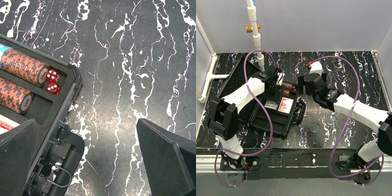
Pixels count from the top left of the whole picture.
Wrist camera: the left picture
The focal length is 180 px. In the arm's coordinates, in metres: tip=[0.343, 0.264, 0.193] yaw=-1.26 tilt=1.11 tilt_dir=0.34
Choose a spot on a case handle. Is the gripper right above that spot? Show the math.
Case handle: pixel (69, 163)
Spot straight below the gripper: (93, 133)
Error right in the image ≈ -0.040 m
Error up in the image ≈ -0.050 m
Image right, in the arm's axes = (cos(yaw), sin(yaw)) = (cos(-1.26), sin(-1.26)) = (0.306, -0.952)
Image up, in the arm's axes = (-sin(yaw), cos(yaw)) = (0.952, 0.306)
Move = error right · image right + error up · image up = -0.040 · (0.306, -0.952) + (-0.050) · (0.952, 0.306) = (-0.060, 0.023) m
Goal = tip + move = (0.343, 0.264) + (-0.060, 0.023) = (0.283, 0.287) m
Length of the move = √((-0.060)² + 0.023²) = 0.064 m
Lined up (within 0.02 m)? 0.064 ≥ 0.02, so no
